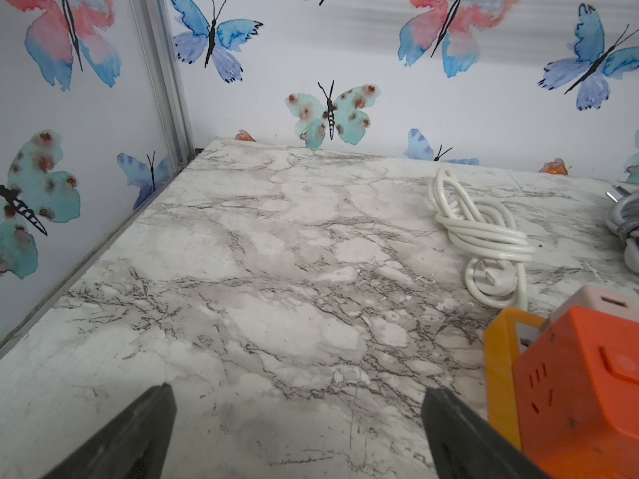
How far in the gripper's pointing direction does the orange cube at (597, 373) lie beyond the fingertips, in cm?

1.7

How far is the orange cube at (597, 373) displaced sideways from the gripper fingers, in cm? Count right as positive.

12.8

